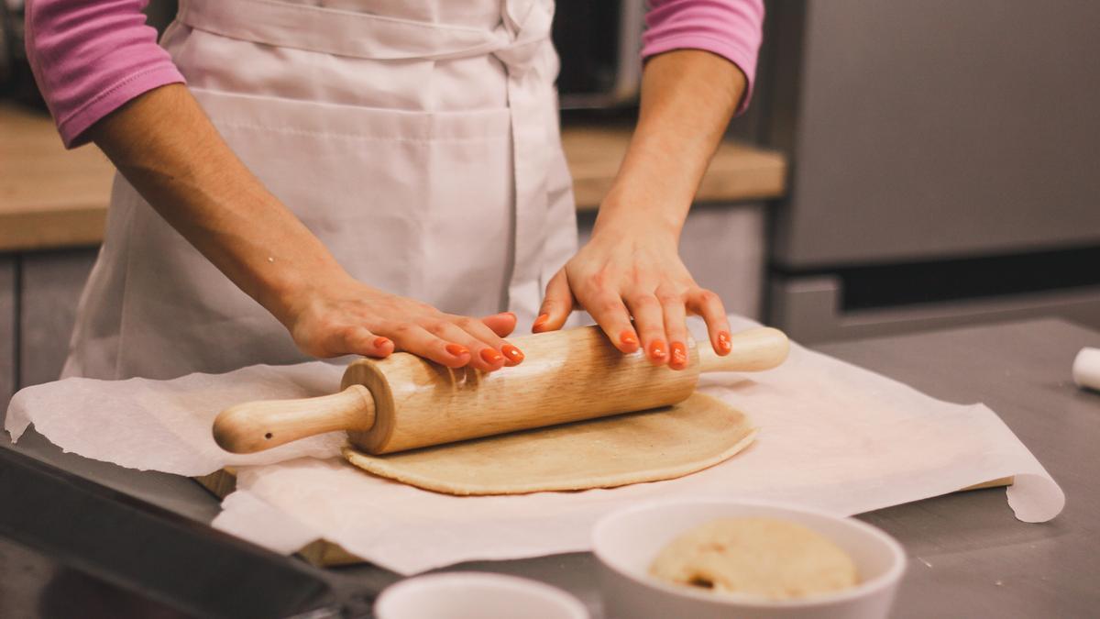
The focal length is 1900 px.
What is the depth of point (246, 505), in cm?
124.0
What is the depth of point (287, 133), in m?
1.665
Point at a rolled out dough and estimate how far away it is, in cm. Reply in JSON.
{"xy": [576, 453], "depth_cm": 138.2}
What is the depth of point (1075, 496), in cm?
137.3
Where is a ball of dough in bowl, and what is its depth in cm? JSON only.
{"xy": [757, 559], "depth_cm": 100.8}
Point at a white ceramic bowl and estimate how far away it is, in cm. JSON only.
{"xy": [677, 601], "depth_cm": 96.8}
